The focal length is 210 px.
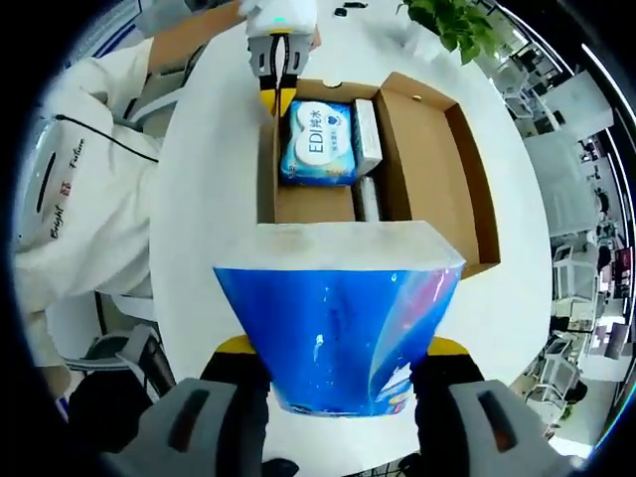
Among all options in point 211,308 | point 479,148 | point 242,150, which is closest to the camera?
point 211,308

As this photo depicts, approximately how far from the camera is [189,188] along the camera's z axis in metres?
0.265

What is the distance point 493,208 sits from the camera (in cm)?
26.9

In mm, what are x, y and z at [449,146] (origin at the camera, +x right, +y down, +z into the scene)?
(205, -171, 306)

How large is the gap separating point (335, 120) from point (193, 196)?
9.60 inches

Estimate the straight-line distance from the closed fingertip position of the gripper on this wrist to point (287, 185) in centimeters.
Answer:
20.5

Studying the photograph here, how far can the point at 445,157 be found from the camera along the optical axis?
0.295 meters

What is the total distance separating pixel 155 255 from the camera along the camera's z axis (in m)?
0.236

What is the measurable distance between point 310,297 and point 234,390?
44 millimetres

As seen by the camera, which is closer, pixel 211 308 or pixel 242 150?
pixel 211 308

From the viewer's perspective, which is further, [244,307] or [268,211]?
[268,211]

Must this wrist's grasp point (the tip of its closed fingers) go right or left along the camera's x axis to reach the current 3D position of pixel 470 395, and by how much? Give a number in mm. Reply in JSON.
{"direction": "right", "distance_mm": 34}

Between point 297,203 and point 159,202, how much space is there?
239mm

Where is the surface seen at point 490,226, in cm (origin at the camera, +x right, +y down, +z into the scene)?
(25.4, -2.7, 27.4)

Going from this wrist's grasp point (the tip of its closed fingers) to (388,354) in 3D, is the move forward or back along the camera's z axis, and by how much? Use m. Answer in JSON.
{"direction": "back", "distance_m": 0.056}

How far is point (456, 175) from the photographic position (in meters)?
0.298

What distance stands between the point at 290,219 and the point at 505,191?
2.008 ft

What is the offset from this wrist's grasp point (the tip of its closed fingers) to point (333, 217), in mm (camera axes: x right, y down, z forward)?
(-14, -89, 152)

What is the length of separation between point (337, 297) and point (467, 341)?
44.3 cm

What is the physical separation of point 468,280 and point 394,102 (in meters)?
0.364

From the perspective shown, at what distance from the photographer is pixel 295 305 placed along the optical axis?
6.6 centimetres

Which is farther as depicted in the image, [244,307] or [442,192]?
[442,192]

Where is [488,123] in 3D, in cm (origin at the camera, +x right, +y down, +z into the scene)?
(55.8, -43.3, 51.6)

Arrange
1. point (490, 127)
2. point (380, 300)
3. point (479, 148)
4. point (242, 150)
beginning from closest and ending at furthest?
point (380, 300)
point (242, 150)
point (479, 148)
point (490, 127)

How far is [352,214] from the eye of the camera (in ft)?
0.947

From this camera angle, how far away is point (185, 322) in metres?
0.235

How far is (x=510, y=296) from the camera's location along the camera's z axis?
1.323ft
